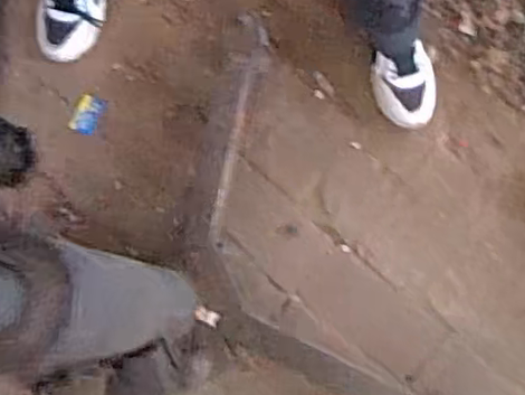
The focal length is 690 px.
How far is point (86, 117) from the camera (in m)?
1.197
